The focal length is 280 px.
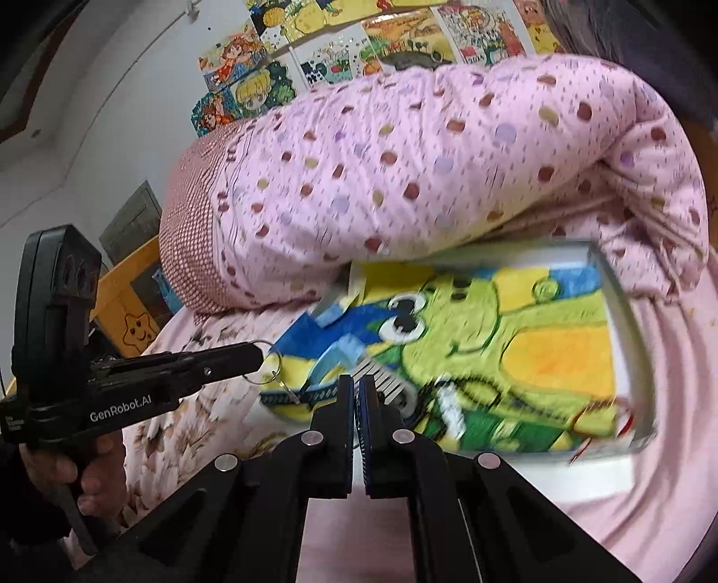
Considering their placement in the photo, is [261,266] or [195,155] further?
[195,155]

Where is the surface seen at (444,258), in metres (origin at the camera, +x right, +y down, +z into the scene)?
(0.116, -0.070, 0.339)

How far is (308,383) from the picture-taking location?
23.7cm

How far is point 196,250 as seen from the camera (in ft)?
1.298

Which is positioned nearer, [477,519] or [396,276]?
[477,519]

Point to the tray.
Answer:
(628,323)

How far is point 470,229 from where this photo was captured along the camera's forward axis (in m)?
0.246

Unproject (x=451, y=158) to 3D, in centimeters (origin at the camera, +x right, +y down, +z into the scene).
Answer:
(8.7, -13.7, 20.7)

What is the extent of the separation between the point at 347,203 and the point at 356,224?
25 millimetres

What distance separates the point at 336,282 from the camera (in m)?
0.391

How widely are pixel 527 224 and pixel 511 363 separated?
0.571 ft

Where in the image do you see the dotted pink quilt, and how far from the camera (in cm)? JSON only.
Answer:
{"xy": [426, 180], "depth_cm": 22.8}

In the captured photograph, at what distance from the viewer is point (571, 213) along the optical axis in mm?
235

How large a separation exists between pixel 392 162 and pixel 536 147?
0.466 feet

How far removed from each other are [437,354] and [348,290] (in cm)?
17.5

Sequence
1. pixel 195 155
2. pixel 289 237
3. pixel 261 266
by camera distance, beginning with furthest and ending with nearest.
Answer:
pixel 195 155, pixel 261 266, pixel 289 237

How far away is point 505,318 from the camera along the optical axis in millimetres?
252

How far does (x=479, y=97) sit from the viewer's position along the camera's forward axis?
0.180m

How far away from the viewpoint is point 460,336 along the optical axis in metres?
0.264

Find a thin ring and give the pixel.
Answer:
(265, 363)
